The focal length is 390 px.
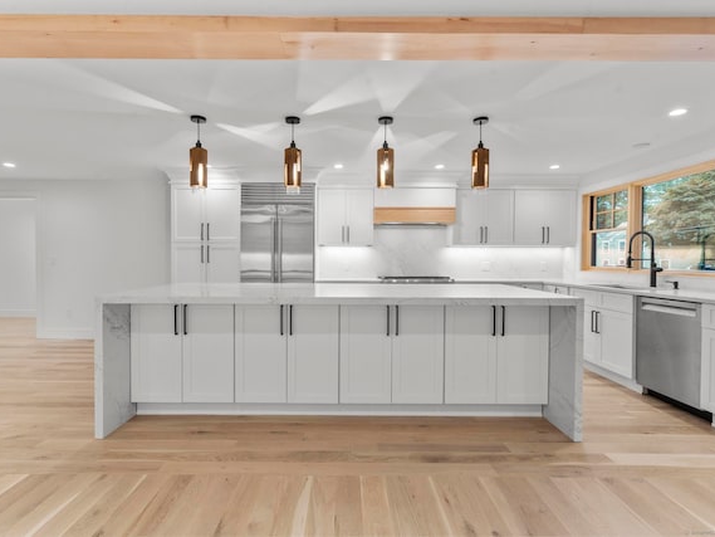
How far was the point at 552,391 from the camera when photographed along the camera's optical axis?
2765 mm

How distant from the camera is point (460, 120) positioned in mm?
3231

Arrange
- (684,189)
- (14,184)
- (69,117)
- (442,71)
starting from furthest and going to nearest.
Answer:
(14,184)
(684,189)
(69,117)
(442,71)

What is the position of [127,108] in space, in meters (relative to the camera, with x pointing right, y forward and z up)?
(-1.76, 2.95, 1.22)

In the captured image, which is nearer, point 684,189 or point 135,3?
point 135,3

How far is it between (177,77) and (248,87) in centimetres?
43

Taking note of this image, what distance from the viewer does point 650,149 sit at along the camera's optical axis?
415cm

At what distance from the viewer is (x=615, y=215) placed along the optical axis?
496 centimetres

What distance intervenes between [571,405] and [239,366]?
2.23 meters

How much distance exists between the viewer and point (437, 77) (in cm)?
247

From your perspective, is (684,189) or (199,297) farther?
(684,189)

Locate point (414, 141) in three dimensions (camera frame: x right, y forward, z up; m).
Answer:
(0.55, 3.84, 1.24)

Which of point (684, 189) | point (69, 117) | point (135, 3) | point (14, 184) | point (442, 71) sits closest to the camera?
point (135, 3)

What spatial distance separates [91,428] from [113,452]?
0.47 meters

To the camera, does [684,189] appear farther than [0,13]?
Yes

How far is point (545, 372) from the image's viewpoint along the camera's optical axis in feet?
9.19

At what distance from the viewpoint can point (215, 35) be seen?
1.83 meters

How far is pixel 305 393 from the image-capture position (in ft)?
9.09

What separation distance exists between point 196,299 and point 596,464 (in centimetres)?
257

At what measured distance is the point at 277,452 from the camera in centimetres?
231

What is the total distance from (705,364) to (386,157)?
2.69 metres

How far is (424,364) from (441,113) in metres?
1.92

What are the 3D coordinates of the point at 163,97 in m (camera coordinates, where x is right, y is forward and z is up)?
(-1.37, 2.74, 1.21)
